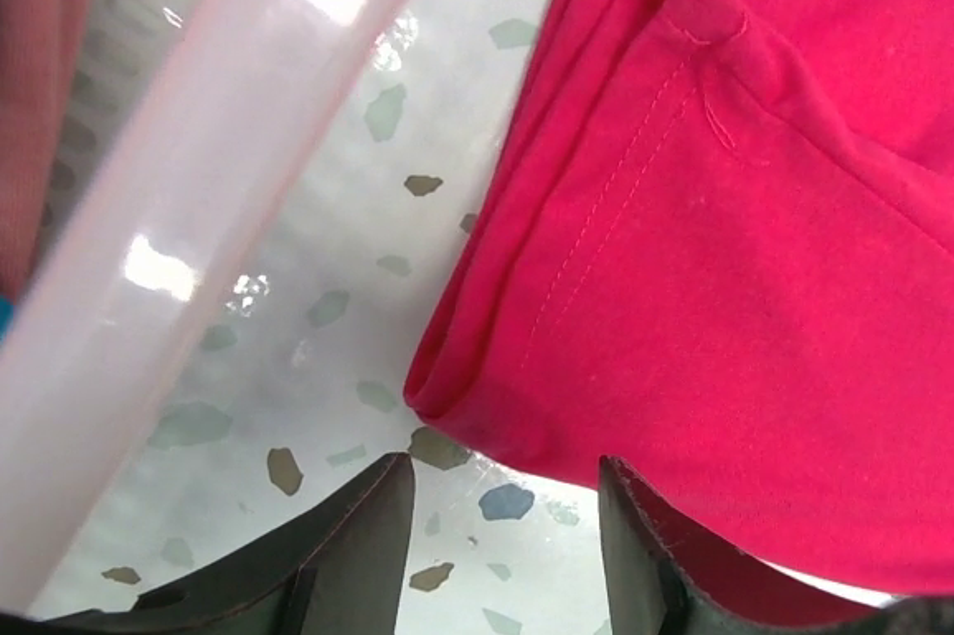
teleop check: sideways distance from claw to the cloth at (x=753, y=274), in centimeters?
6.8 cm right
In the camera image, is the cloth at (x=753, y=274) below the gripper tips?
no
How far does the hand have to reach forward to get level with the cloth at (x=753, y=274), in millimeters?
about 56 mm
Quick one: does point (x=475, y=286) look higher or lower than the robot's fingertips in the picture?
higher
